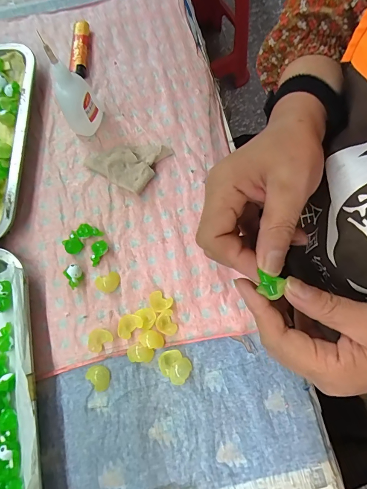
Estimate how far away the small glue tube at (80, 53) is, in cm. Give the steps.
Endpoints: (83, 20), (78, 74)
Actual size ≈ 6.6 cm
Size in the image = √((83 - 78)² + (74 - 20)²) = 54 px
Focal length ≈ 320 px
Depth = focal length × actual size / size in the image = 320 × 6.6 / 54 = 39.1 cm
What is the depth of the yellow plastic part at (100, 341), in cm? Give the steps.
Endpoints: (87, 340), (113, 340)
Actual size ≈ 2.4 cm
Size in the image = 113 - 87 = 26 px
Depth = focal length × actual size / size in the image = 320 × 2.4 / 26 = 29.5 cm
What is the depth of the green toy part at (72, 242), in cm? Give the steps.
Endpoints: (69, 235), (79, 253)
Actual size ≈ 2.1 cm
Size in the image = √((79 - 69)² + (253 - 235)²) = 21 px
Depth = focal length × actual size / size in the image = 320 × 2.1 / 21 = 32.0 cm
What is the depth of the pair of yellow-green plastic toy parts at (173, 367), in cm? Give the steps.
Endpoints: (161, 354), (188, 378)
Actual size ≈ 3.2 cm
Size in the image = √((188 - 161)² + (378 - 354)²) = 36 px
Depth = focal length × actual size / size in the image = 320 × 3.2 / 36 = 28.4 cm
